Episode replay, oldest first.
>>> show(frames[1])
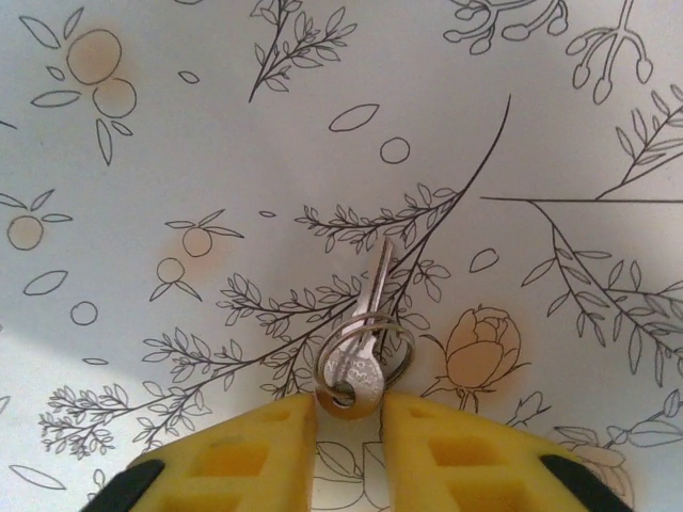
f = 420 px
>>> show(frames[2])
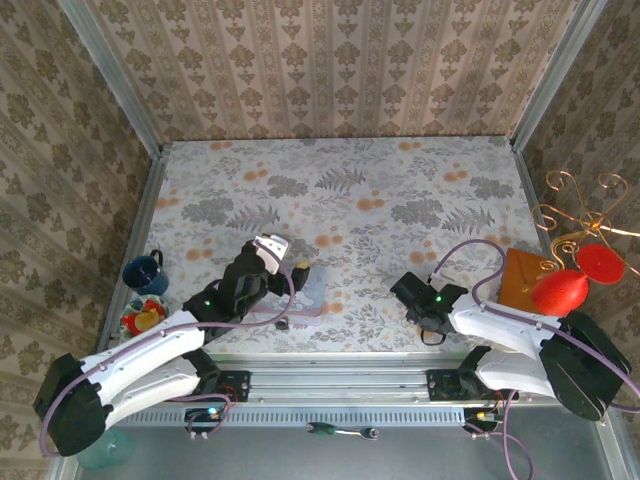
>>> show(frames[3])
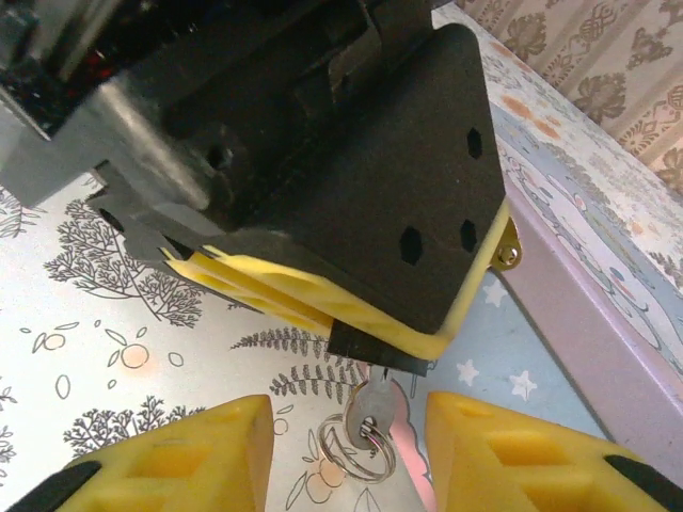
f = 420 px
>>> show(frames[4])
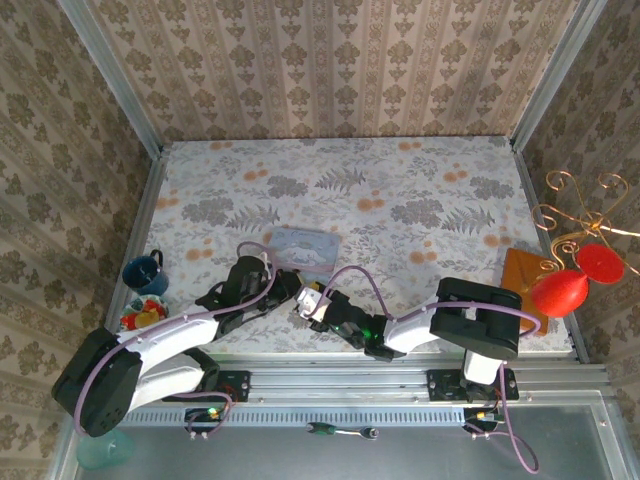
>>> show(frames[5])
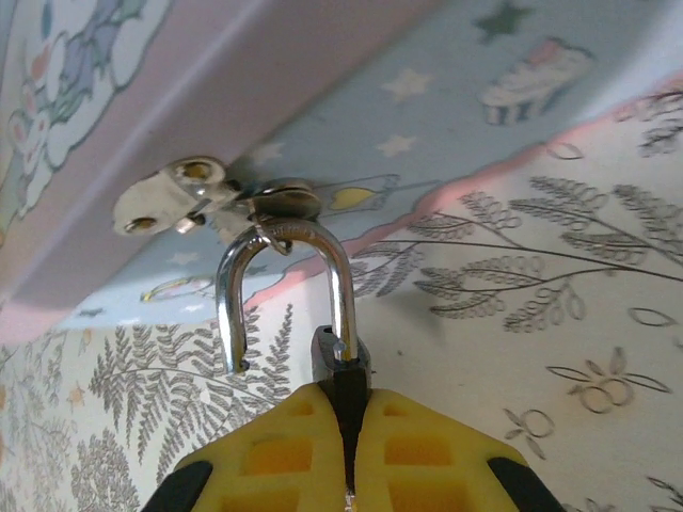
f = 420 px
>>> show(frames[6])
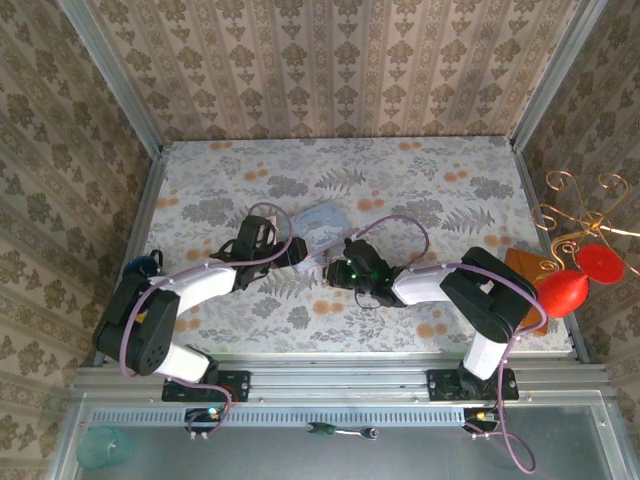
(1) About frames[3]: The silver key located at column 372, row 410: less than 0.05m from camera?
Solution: No.
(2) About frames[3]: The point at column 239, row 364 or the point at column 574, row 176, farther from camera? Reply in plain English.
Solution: The point at column 574, row 176 is deeper.
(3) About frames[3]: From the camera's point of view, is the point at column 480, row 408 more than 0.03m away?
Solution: Yes.
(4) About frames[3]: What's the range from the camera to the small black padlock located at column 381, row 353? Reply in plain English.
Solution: The small black padlock located at column 381, row 353 sits about 0.094m away.
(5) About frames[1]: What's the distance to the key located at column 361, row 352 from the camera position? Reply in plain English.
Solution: It's 0.091m away.
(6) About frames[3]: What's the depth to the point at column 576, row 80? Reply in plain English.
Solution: 0.561m.
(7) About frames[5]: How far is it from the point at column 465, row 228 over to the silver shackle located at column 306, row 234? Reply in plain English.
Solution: It's about 0.041m.
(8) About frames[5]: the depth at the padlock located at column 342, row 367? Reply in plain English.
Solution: It's roughly 0.087m from the lens.
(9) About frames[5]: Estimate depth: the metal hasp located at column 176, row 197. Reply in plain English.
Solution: Approximately 0.065m.
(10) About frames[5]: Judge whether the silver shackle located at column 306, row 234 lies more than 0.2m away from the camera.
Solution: No.
